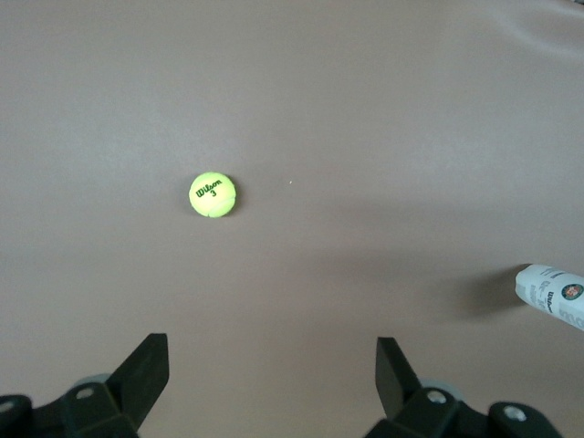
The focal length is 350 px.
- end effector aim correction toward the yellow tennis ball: left by 11.1 centimetres and up by 7.1 centimetres
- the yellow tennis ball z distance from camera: 51.4 centimetres
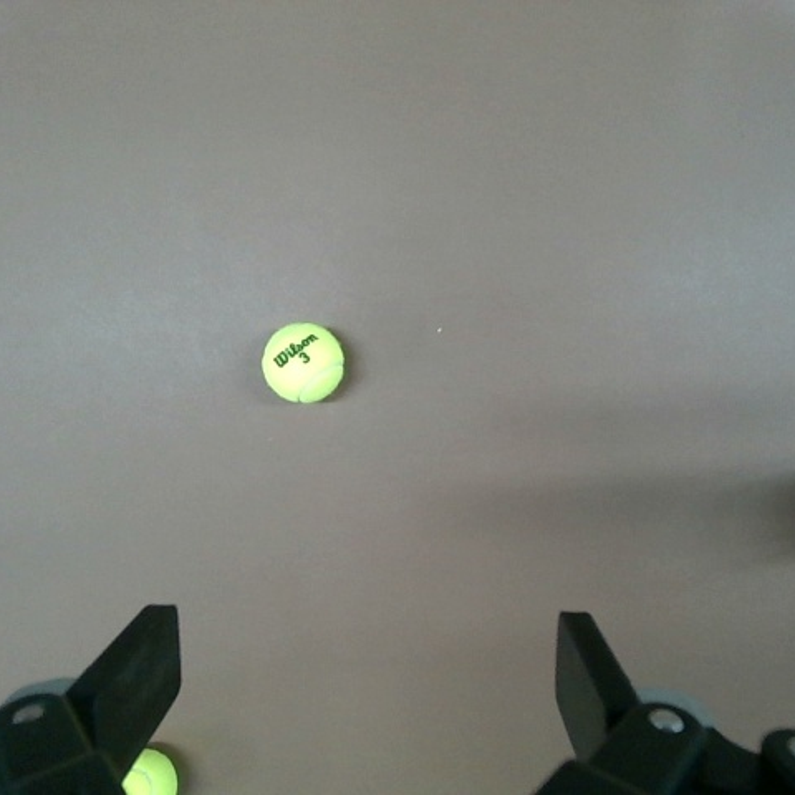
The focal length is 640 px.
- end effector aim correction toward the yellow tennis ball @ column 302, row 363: left by 7.8 centimetres and up by 6.4 centimetres
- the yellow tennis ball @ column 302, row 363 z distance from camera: 52.6 centimetres
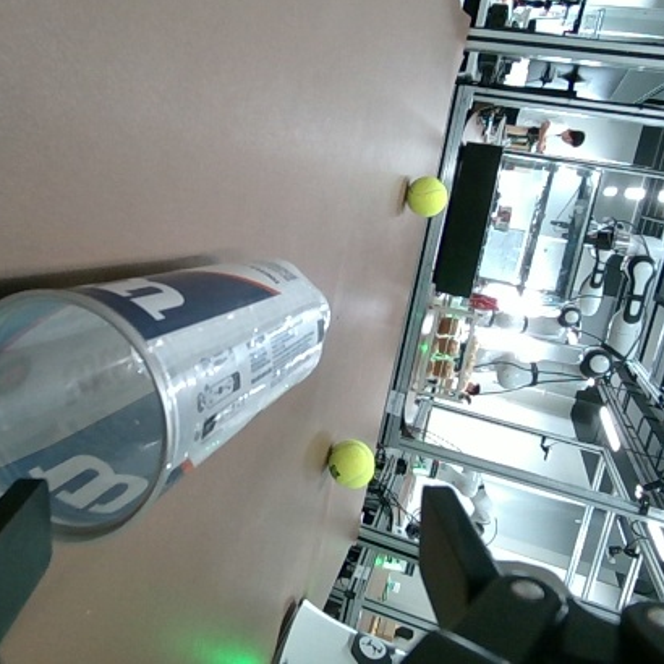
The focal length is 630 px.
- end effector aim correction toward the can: left by 6.5 centimetres and up by 0.7 centimetres
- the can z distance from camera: 26.8 centimetres
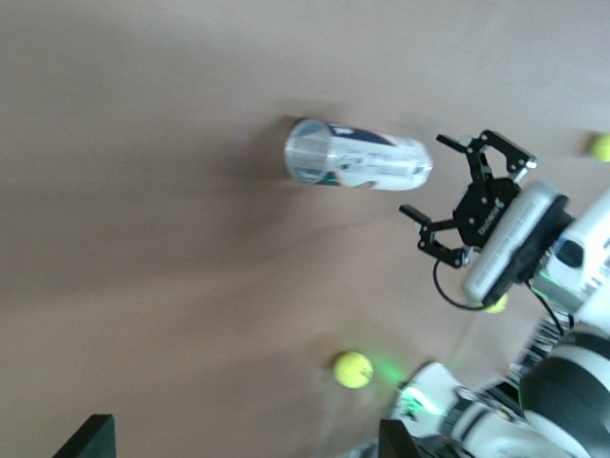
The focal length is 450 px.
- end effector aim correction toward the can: right by 6.8 centimetres and up by 16.8 centimetres
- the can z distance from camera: 51.2 centimetres
